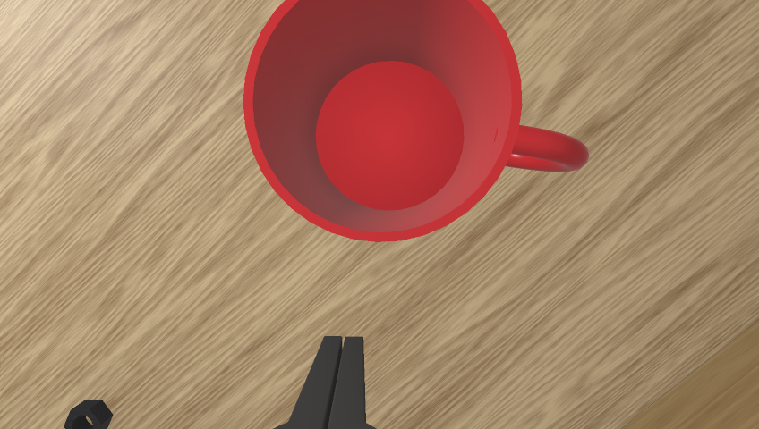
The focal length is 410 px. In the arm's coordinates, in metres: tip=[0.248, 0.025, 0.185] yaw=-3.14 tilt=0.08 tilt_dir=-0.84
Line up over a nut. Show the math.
Nut: pixel (92, 411)
Going straight down, the gripper lands at: (370, 273)
Gap right in the image ≈ -0.155 m
Gap up in the image ≈ -0.081 m
Image right, in the arm's axes = (cos(yaw), sin(yaw)) = (cos(-3.14), sin(-3.14)) = (-1.000, -0.002)
Image up, in the arm's axes = (-sin(yaw), cos(yaw)) = (0.002, -1.000)
Move = gap right * image right + gap up * image up = -0.155 * (-1.000, -0.002) + (-0.081) * (0.002, -1.000) = (0.155, 0.081) m
Target = tip + move = (0.248, 0.025) + (0.155, 0.081) = (0.403, 0.106) m
Length of the move = sqrt(0.155^2 + 0.081^2) = 0.175 m
Lined up already (within 0.02 m)? 0.175 >= 0.02, so no
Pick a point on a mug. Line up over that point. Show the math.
Mug: pixel (390, 113)
Going straight down, the gripper lands at: (370, 273)
Gap right in the image ≈ 0.010 m
Gap up in the image ≈ 0.085 m
Image right, in the arm's axes = (cos(yaw), sin(yaw)) = (cos(-3.14), sin(-3.14)) = (-1.000, -0.002)
Image up, in the arm's axes = (-sin(yaw), cos(yaw)) = (0.002, -1.000)
Move = gap right * image right + gap up * image up = 0.010 * (-1.000, -0.002) + 0.085 * (0.002, -1.000) = (-0.010, -0.085) m
Target = tip + move = (0.248, 0.025) + (-0.010, -0.085) = (0.238, -0.060) m
Length of the move = sqrt((-0.010)^2 + (-0.085)^2) = 0.086 m
Lined up already (within 0.02 m)? 0.086 >= 0.02, so no
